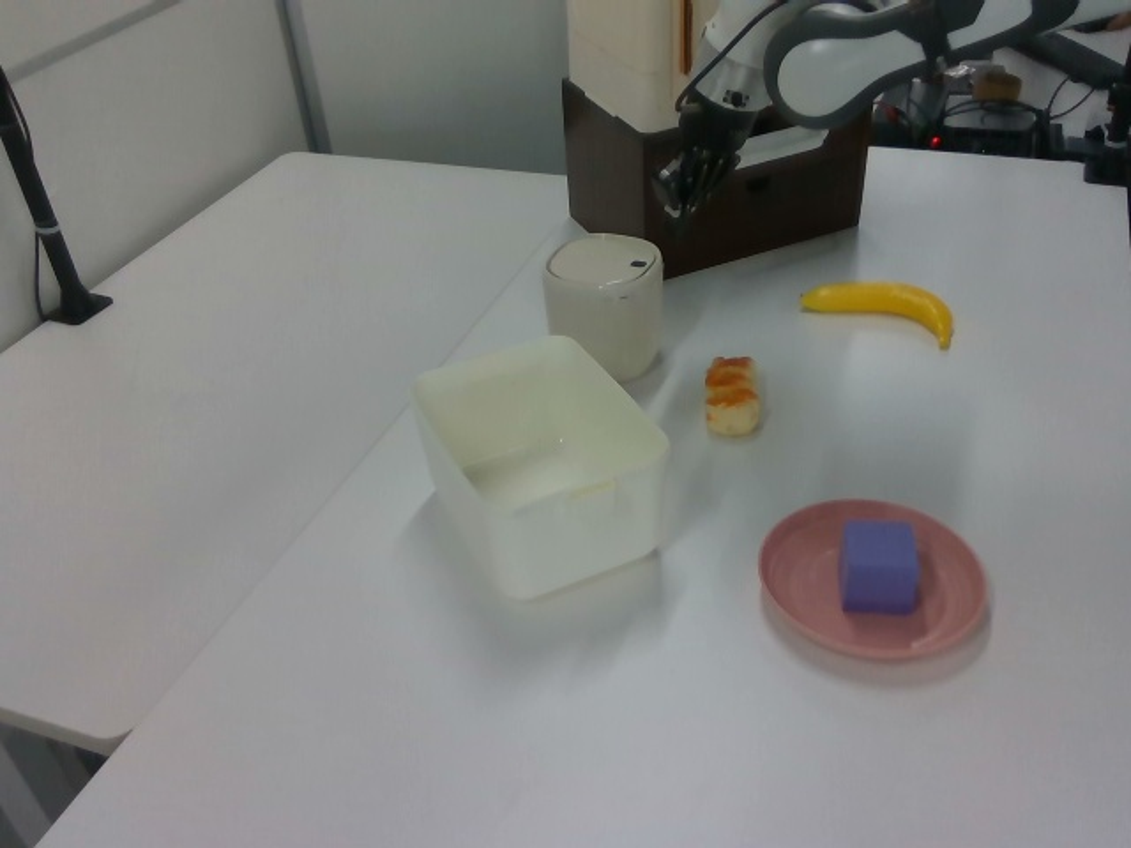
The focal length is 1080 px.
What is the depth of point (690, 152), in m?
1.127
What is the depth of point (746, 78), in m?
1.049
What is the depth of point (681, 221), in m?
1.213
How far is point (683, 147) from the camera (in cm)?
113.1
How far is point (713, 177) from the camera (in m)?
1.178
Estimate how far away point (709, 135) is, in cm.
110.5
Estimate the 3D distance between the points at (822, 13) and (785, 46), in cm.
4.4
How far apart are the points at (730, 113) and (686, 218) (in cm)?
15.1
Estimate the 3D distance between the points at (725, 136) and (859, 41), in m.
0.216
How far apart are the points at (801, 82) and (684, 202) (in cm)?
26.8
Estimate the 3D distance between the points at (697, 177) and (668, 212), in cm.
6.5
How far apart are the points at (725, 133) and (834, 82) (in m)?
0.190
